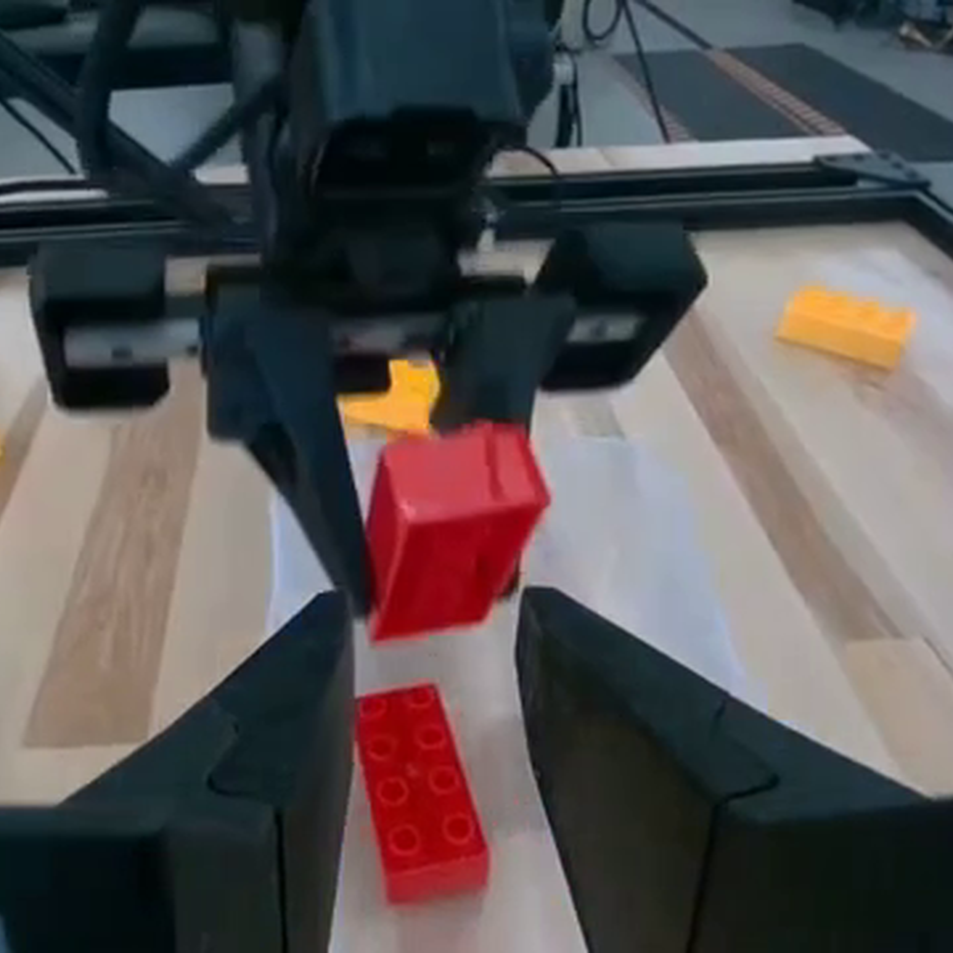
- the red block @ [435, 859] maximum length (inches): 2.5
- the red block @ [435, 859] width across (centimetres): 3.1
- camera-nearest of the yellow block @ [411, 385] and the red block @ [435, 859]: red block
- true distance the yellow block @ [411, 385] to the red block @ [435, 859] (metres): 0.256
